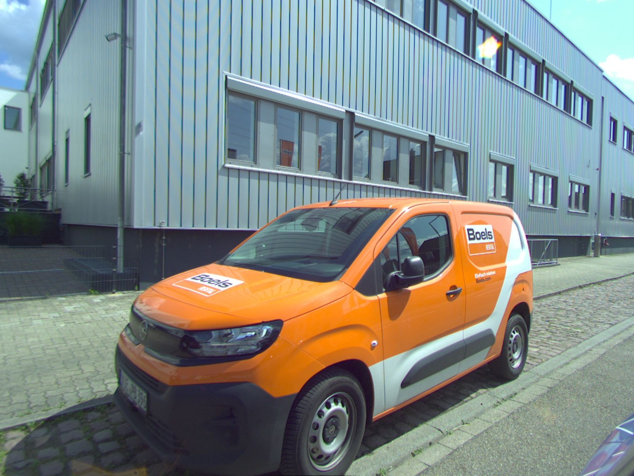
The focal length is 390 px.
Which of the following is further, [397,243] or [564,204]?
[564,204]

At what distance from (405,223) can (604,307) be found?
7832 mm

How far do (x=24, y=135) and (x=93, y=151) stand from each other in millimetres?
23740

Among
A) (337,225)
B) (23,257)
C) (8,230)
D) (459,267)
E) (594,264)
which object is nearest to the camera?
(459,267)

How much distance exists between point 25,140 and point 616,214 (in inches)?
1639

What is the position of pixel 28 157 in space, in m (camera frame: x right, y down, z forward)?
(-20.61, -5.52, 27.83)

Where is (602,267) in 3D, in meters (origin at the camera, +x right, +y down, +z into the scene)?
(11.86, 1.17, 16.44)

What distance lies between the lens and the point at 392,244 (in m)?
2.93

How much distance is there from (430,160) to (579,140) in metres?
13.7

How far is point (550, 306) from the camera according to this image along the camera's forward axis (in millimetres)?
8364

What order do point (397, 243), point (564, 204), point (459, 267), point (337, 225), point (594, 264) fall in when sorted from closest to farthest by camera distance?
point (397, 243) < point (459, 267) < point (337, 225) < point (594, 264) < point (564, 204)

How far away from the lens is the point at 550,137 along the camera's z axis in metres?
18.9

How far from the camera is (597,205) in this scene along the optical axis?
23753 mm

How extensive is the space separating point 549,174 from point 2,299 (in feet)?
69.9

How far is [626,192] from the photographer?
28219mm

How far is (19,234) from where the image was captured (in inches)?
539

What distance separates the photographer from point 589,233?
2298cm

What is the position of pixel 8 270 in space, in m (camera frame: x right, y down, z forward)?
(-7.28, 0.73, 9.22)

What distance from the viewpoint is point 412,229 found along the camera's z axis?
2.91 metres

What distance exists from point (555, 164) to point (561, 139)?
1.44m

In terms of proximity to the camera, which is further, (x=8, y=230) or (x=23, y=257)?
(x=8, y=230)

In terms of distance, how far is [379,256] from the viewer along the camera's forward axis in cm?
266

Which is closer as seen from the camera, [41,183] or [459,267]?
[459,267]
